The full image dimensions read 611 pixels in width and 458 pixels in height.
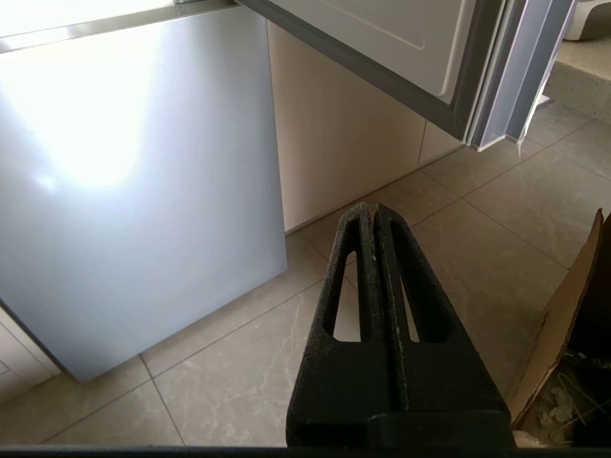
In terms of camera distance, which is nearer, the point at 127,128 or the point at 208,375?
the point at 127,128

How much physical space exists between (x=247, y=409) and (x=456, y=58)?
36.20 inches

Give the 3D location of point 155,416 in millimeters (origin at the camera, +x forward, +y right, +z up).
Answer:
(1011, -351, -443)

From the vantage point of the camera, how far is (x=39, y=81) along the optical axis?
2.089 feet

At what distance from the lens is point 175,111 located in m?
0.78

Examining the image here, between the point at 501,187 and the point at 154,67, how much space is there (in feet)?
4.21

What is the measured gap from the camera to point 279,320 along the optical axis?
1.17m

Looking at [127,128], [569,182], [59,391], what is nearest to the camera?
[127,128]

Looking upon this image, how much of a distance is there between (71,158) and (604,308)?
4.122ft

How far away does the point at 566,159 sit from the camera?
1623 millimetres

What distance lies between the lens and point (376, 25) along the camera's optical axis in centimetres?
42.0

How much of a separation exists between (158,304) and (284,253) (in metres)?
0.36

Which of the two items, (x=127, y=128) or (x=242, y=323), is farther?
(x=242, y=323)

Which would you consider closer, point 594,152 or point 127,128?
point 127,128

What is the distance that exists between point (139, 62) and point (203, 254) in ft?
1.53

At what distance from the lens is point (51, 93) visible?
2.148ft

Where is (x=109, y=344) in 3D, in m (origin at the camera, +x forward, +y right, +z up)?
(1.022, -0.460, -0.273)

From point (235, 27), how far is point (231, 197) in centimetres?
36.3

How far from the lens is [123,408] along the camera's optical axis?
3.370ft

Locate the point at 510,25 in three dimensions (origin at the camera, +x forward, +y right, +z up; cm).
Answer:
(30.0, 15.4, 15.3)

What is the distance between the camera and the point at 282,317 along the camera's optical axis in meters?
1.18

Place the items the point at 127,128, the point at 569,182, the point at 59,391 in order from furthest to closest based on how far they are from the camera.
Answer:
1. the point at 569,182
2. the point at 59,391
3. the point at 127,128

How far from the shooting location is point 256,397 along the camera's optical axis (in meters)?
1.03
